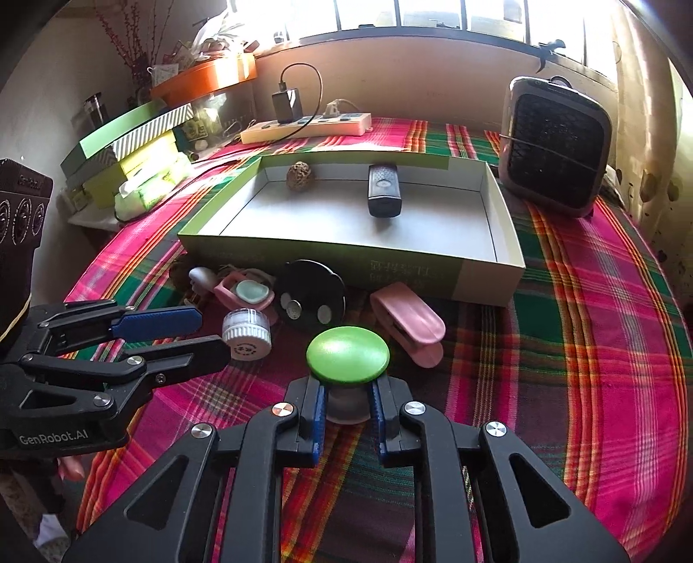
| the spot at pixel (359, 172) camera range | 25 centimetres |
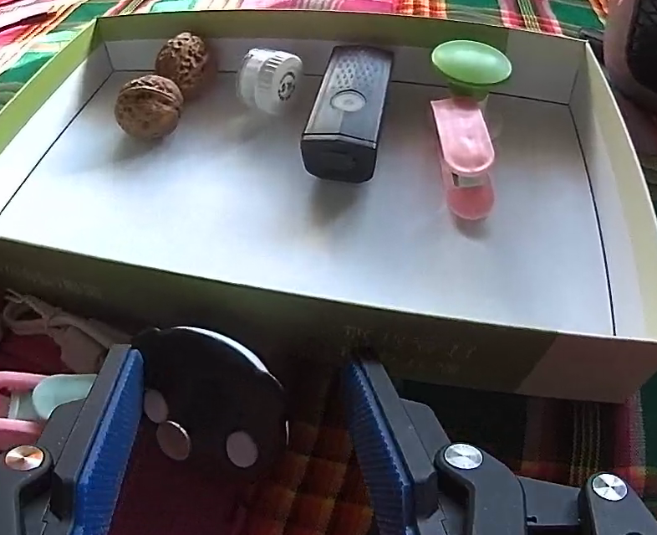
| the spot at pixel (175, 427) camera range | 12 centimetres |
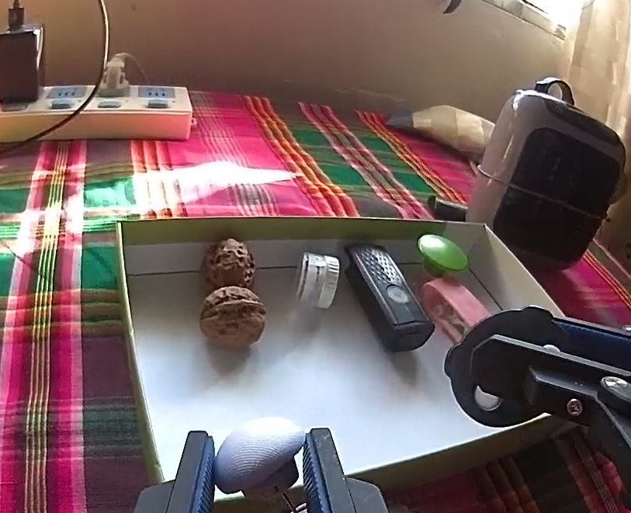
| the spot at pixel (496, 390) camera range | 14 centimetres |
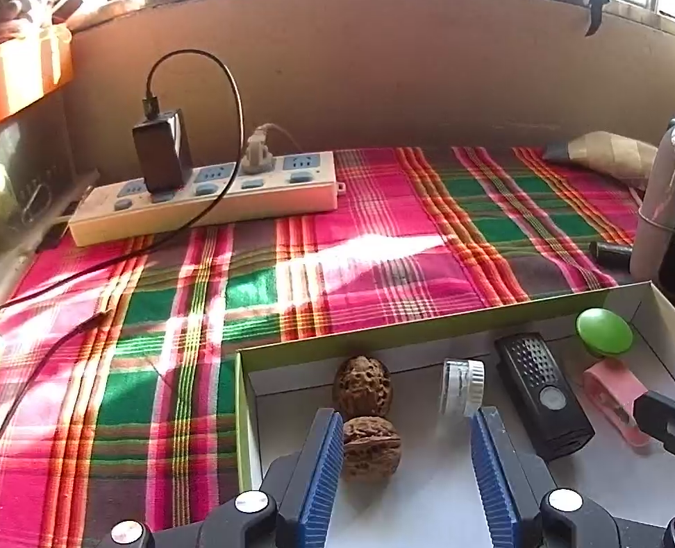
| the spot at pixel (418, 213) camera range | 35 centimetres |
